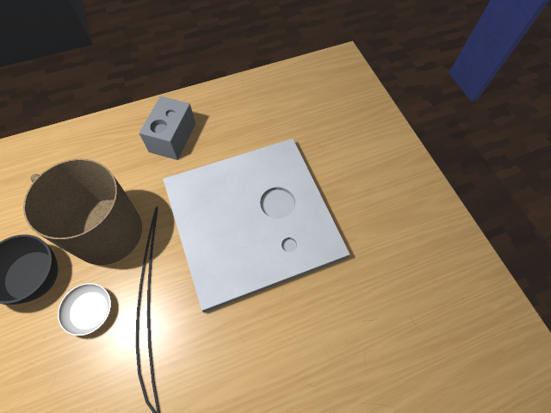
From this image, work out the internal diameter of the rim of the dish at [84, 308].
58mm
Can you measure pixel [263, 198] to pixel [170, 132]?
156mm
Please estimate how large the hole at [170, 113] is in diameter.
14mm
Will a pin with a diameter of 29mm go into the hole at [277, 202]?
Yes
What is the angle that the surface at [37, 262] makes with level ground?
0°
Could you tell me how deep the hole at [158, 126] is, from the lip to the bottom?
11mm
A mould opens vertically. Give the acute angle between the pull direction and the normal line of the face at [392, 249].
0°
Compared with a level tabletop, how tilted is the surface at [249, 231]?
0°
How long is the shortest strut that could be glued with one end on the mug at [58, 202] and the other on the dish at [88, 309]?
26mm
